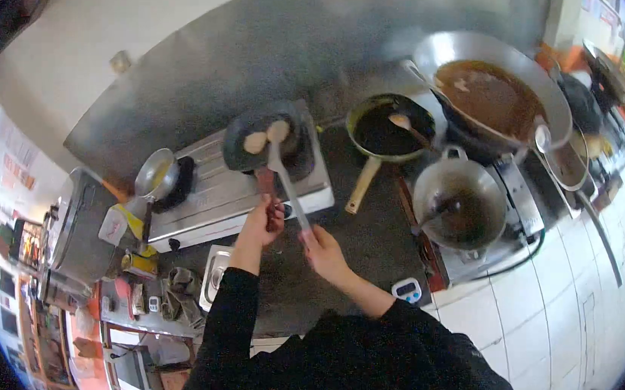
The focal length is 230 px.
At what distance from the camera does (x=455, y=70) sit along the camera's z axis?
538 mm

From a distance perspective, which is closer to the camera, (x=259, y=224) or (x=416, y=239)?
(x=259, y=224)

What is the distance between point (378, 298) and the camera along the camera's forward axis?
1.200 ft

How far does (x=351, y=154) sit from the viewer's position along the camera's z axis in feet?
2.163

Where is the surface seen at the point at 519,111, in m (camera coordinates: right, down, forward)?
(0.702, -0.273, 0.515)

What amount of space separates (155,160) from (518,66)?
4.842 feet

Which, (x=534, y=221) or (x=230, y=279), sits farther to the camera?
(x=534, y=221)

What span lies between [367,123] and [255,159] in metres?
0.369

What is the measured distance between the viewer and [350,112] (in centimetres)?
71.9

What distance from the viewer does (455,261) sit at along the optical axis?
1.702 feet

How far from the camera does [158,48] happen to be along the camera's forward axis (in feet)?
1.938

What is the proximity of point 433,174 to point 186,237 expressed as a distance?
777mm

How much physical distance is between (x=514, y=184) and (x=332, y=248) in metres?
0.564

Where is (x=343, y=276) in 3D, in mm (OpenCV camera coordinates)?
(54, 143, 388)

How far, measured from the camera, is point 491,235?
19.07 inches

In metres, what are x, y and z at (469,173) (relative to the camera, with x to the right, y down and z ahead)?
(0.432, -0.056, 0.535)

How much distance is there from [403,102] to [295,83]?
1.237 feet

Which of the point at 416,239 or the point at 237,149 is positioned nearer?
the point at 416,239

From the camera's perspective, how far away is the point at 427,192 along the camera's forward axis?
54.4 centimetres

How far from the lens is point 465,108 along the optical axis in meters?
0.506

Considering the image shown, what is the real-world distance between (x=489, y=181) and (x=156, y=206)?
1.075 m
